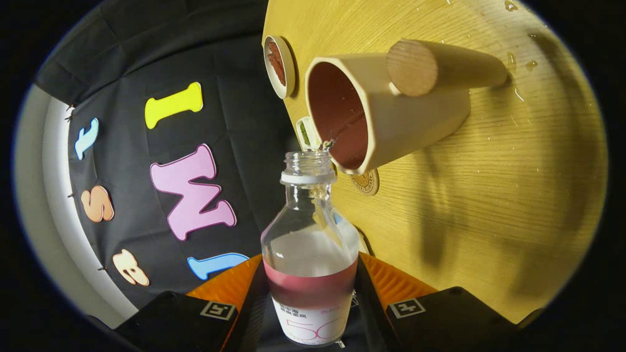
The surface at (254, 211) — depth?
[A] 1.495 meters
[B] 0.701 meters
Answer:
B
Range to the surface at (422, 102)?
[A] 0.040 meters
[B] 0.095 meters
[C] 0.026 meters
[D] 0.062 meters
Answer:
B
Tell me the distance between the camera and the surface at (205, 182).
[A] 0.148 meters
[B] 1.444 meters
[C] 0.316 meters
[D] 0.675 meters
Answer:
D
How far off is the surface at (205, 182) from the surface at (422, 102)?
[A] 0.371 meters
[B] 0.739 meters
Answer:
B
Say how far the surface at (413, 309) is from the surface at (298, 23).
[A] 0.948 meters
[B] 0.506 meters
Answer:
B
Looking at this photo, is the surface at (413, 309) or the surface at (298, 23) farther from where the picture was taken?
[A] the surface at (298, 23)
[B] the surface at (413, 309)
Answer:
A
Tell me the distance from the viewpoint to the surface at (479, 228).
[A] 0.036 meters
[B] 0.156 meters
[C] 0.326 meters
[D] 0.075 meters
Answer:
B
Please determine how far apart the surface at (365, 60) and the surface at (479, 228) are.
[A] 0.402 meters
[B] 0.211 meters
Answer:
B
